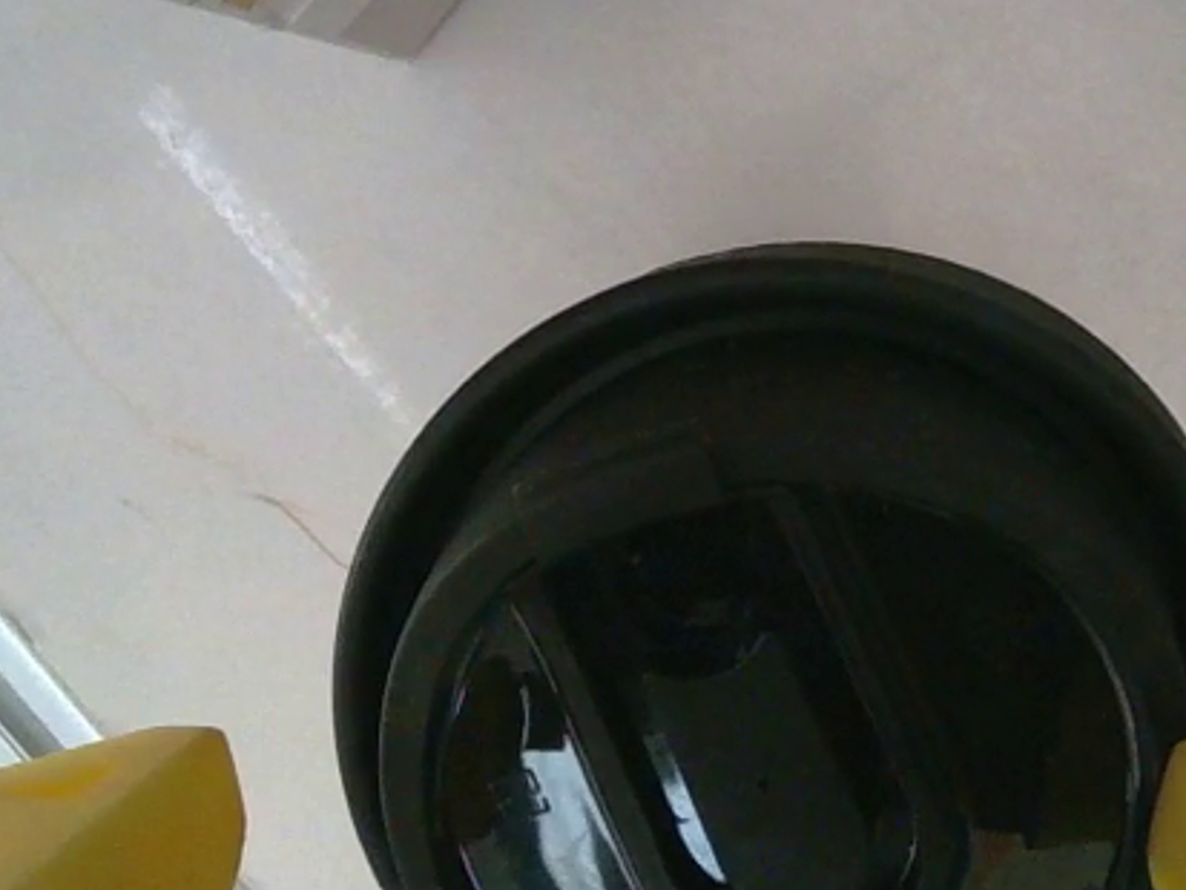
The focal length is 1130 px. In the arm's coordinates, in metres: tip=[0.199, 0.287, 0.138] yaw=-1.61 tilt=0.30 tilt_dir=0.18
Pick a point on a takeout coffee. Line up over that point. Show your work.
Takeout coffee: at (805, 641)
Where the gripper would land: (699, 785)
Gap right in the picture ~ 0.008 m
Gap up in the picture ~ 0.013 m
Picture right, in the arm's axes = (cos(yaw), sin(yaw)) = (cos(-1.61), sin(-1.61)) = (-0.039, -0.999)
Picture up, in the arm's axes = (-sin(yaw), cos(yaw)) = (0.999, -0.039)
Move = gap right * picture right + gap up * picture up = 0.008 * (-0.039, -0.999) + 0.013 * (0.999, -0.039) = (0.013, -0.008) m
Goal = tip + move = (0.199, 0.287) + (0.013, -0.008) = (0.212, 0.279) m
Length of the move = sqrt(0.013**2 + (-0.008)**2) = 0.015 m
Lined up before moving (within 0.02 m)? 0.015 < 0.02, so yes
